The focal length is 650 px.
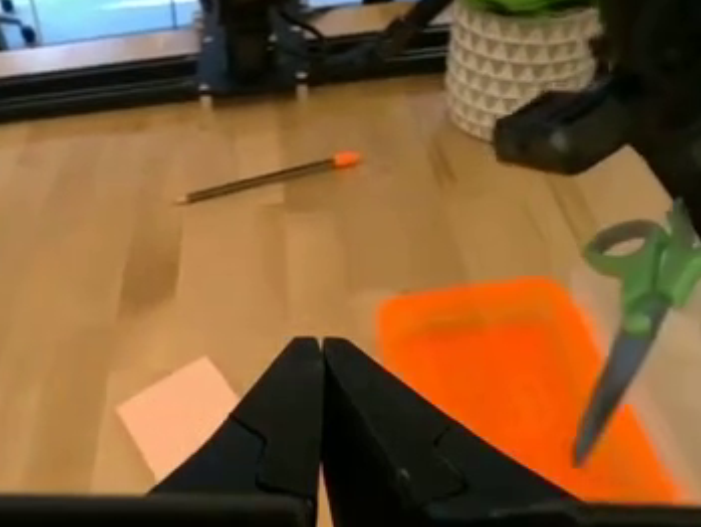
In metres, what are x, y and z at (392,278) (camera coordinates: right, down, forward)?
(0.032, 0.012, 0.535)

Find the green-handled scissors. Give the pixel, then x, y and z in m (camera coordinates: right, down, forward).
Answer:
(657,268), at (0.139, 0.002, 0.318)

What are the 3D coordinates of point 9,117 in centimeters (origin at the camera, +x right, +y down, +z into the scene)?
(-39.5, -16.9, 70.4)

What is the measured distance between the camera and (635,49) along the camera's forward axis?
0.29m

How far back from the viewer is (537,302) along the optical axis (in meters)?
0.51

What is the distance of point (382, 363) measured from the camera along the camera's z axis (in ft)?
1.57

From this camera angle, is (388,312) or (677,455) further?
(388,312)

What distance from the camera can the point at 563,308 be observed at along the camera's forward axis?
1.639 ft

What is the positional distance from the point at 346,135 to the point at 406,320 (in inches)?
9.83

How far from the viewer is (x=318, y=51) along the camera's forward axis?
2.423 ft

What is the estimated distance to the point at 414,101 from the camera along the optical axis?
2.323 feet

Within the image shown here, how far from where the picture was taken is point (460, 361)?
0.48m

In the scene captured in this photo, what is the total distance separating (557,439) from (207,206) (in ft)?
1.16

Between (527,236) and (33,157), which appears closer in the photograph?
(527,236)

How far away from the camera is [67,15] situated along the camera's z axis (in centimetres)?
268.7

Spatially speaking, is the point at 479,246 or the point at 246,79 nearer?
the point at 479,246

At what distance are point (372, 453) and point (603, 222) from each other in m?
0.55
